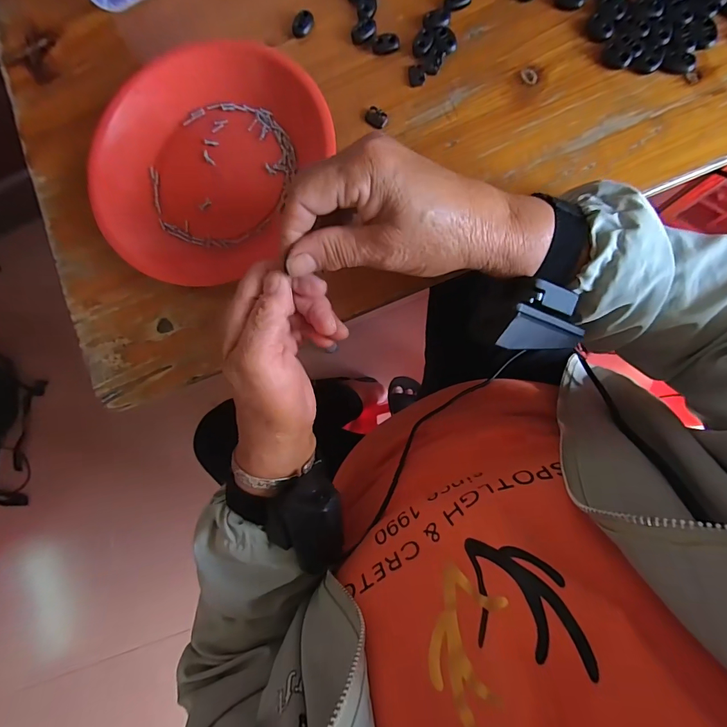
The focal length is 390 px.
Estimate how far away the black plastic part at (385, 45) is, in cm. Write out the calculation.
Endpoints: (372, 44), (399, 44)
Physical span ≈ 2.2 cm
Span in pixels = 399 − 372 = 27 px
Distance from the camera = focal length × physical span ÷ span in pixels = 390 × 2.2 ÷ 27 = 31.8 cm
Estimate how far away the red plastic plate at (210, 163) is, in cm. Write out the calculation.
Endpoints: (88, 153), (334, 153)
Physical span ≈ 19.7 cm
Span in pixels = 334 − 88 = 246 px
Distance from the camera = focal length × physical span ÷ span in pixels = 390 × 19.7 ÷ 246 = 31.2 cm
